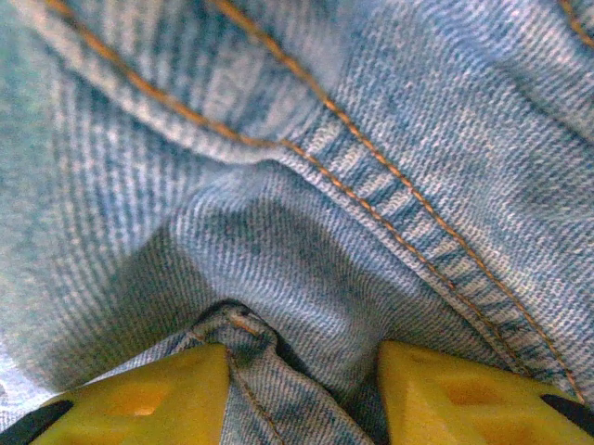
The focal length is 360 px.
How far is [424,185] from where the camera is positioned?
0.070 m

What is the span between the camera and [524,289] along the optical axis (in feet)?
0.235

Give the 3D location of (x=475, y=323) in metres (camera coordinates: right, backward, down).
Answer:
(0.037, -0.076, 0.021)

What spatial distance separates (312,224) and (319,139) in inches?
0.76

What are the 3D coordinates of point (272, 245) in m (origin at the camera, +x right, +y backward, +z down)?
(-0.006, -0.078, 0.005)

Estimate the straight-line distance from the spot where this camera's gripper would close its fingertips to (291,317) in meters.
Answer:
0.017

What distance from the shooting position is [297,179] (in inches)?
2.93

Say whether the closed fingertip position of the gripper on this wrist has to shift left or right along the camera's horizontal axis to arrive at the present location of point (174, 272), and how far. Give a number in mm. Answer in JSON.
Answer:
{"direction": "left", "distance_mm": 28}

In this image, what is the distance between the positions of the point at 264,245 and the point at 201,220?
0.046 feet

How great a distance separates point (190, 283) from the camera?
8.1 cm

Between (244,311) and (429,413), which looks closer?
(429,413)

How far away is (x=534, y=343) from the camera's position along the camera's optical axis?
0.074 metres

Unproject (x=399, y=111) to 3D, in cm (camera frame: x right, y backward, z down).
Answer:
(1.8, -6.6, -2.0)

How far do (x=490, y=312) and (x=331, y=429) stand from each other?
1.76 inches

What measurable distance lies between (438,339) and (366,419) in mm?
29

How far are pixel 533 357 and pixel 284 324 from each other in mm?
53

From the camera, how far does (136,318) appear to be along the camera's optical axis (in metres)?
0.078

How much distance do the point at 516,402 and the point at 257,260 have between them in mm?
54

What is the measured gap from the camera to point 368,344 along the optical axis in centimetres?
8.6

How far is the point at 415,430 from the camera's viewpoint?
0.068 metres

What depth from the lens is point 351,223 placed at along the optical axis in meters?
0.076

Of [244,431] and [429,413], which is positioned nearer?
[429,413]

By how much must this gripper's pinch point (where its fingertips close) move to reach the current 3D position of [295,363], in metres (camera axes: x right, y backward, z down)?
(-0.002, 0.004, -0.001)

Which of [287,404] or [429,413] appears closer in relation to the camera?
[429,413]
